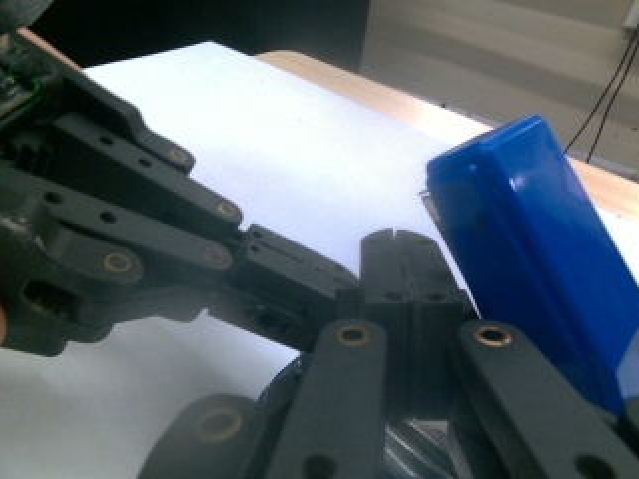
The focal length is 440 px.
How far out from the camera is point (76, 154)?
111mm

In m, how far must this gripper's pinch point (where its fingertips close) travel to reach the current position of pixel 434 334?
0.042

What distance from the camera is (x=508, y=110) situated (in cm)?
128.1

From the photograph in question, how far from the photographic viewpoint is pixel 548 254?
6.8cm

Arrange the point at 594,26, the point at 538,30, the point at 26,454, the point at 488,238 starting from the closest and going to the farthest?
the point at 488,238 → the point at 26,454 → the point at 594,26 → the point at 538,30

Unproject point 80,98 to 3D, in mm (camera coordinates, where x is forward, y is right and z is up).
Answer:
(119, -62, 37)

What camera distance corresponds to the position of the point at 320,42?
1.036m

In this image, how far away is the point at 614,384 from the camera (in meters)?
0.068

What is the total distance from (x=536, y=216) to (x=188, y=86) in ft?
1.109

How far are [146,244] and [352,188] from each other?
0.556 ft

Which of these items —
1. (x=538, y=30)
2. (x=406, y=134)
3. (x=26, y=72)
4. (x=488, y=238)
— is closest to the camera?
(x=488, y=238)

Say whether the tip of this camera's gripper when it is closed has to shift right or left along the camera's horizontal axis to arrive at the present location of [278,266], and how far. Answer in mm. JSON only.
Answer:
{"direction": "left", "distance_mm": 29}

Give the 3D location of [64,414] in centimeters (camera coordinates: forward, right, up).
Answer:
(14.7, -8.2, -5.6)

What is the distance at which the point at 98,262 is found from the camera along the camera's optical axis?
8.5cm

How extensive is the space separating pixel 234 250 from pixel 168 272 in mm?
23

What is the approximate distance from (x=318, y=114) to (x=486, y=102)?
1166 millimetres

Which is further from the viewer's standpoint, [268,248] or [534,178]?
[268,248]

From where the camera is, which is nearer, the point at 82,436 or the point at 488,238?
the point at 488,238

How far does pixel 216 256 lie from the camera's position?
0.343 feet

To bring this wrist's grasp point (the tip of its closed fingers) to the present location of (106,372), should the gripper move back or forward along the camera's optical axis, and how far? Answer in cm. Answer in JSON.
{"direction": "forward", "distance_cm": 4.7}

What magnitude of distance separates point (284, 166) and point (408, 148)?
8.7 cm

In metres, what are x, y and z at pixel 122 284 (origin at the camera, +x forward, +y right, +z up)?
(0.085, -0.037, -0.008)

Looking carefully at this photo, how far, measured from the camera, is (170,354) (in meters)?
0.164

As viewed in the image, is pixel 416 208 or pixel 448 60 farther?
pixel 448 60

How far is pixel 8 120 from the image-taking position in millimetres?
97

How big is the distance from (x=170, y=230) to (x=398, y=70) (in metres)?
1.498

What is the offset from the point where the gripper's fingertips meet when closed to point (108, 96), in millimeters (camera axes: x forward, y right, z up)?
(11, -75, 45)
